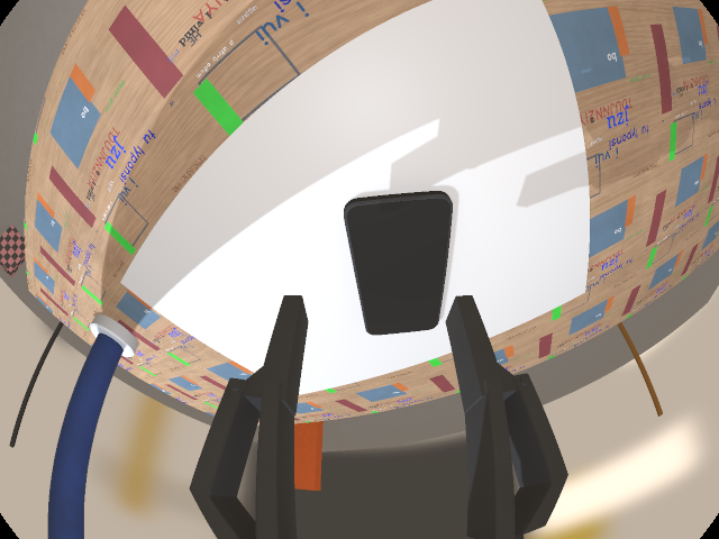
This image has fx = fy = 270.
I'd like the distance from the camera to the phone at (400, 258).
0.192 m
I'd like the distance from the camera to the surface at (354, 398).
0.410 m
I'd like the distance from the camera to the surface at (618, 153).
0.129 m
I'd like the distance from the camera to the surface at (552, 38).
0.086 m
